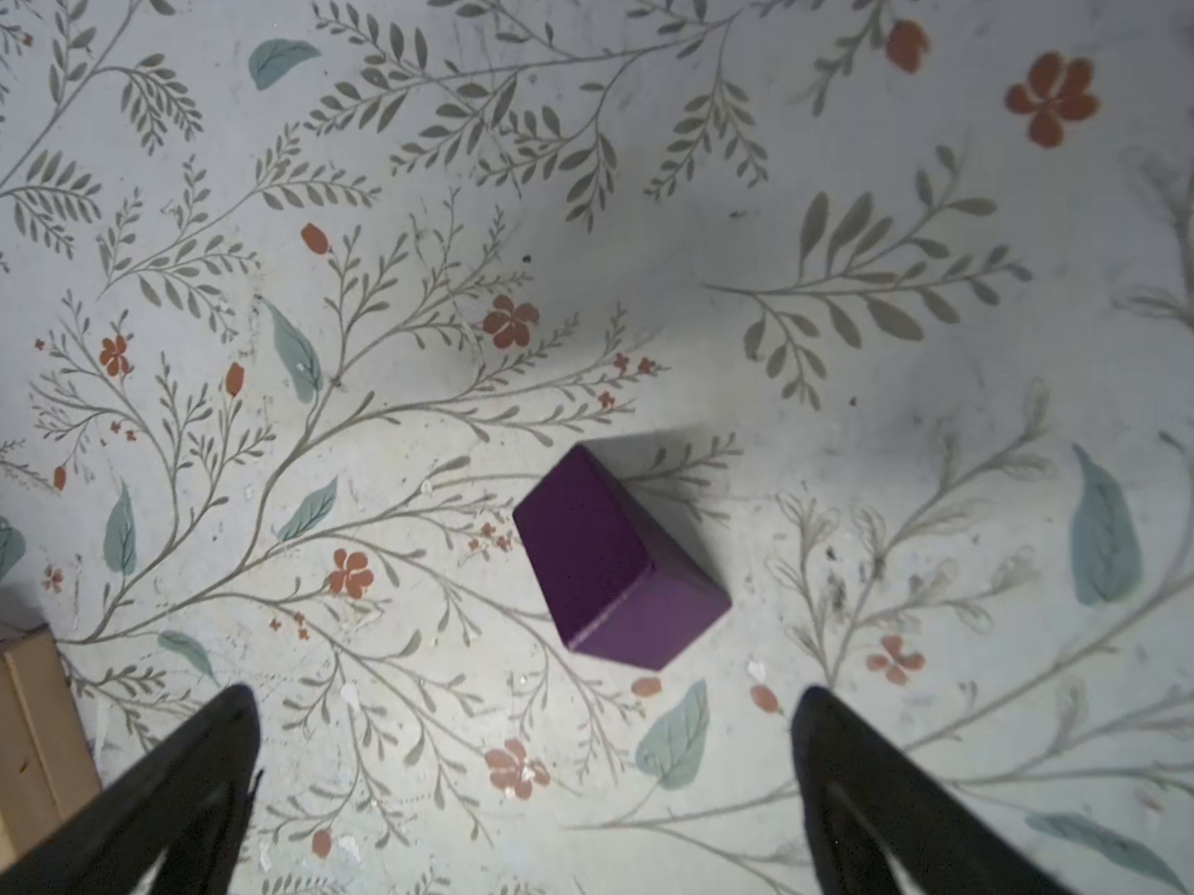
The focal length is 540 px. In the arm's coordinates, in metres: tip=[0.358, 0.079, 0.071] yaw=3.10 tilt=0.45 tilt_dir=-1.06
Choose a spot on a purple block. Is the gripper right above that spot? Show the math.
Purple block: pixel (616, 562)
Going straight down, the gripper lands at: (556, 624)
Offset right in the picture ≈ 0.014 m
Offset up in the picture ≈ 0.015 m
Picture right, in the arm's axes = (cos(yaw), sin(yaw)) = (cos(3.10), sin(3.10)) = (-0.999, 0.042)
Picture up, in the arm's axes = (-sin(yaw), cos(yaw)) = (-0.042, -0.999)
Move = offset right * picture right + offset up * picture up = 0.014 * (-0.999, 0.042) + 0.015 * (-0.042, -0.999) = (-0.015, -0.014) m
Goal = tip + move = (0.358, 0.079) + (-0.015, -0.014) = (0.343, 0.065) m
Distance to move = sqrt((-0.015)^2 + (-0.014)^2) = 0.021 m
Lined up (within 0.02 m)? 0.021 >= 0.02, so no
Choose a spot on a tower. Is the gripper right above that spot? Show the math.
Tower: pixel (11, 714)
Going straight down, the gripper lands at: (556, 624)
Offset right in the picture ≈ -0.197 m
Offset up in the picture ≈ -0.057 m
Picture right, in the arm's axes = (cos(yaw), sin(yaw)) = (cos(3.10), sin(3.10)) = (-0.999, 0.042)
Picture up, in the arm's axes = (-sin(yaw), cos(yaw)) = (-0.042, -0.999)
Move = offset right * picture right + offset up * picture up = -0.197 * (-0.999, 0.042) + (-0.057) * (-0.042, -0.999) = (0.199, 0.049) m
Goal = tip + move = (0.358, 0.079) + (0.199, 0.049) = (0.557, 0.128) m
Distance to move = sqrt(0.199^2 + 0.049^2) = 0.205 m
Lined up (within 0.02 m)? 0.205 >= 0.02, so no
